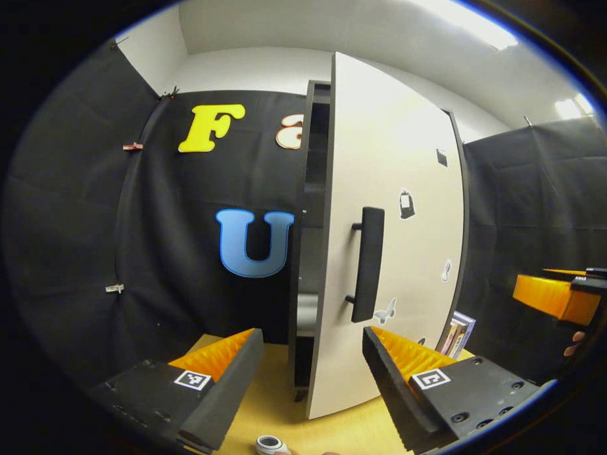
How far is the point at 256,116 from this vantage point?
97.5 cm

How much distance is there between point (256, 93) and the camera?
0.980 m

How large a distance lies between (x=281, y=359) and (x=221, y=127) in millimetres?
1254

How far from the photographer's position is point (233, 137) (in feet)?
3.109

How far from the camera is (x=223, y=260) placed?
36.03 inches

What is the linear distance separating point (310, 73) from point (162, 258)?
153.2 centimetres

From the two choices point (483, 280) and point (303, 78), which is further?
point (303, 78)

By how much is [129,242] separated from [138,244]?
0.165ft

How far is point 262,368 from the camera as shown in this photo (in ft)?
1.961

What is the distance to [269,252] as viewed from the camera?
94.9 cm

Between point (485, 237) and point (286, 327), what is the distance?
120.2cm

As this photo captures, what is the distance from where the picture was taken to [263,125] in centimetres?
97.9

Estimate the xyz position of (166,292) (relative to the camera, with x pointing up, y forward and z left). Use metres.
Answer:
(-0.361, 0.839, 0.686)

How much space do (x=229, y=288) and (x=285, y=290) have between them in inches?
10.61

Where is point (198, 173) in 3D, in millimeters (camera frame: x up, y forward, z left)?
(301, 906, 513)

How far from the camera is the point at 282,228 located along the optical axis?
3.160 feet

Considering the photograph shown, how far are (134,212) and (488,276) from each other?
6.056ft

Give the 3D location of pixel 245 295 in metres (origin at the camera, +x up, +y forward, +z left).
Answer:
(-0.362, 0.919, 0.275)

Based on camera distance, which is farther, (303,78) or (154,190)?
(303,78)

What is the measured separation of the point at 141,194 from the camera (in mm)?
790
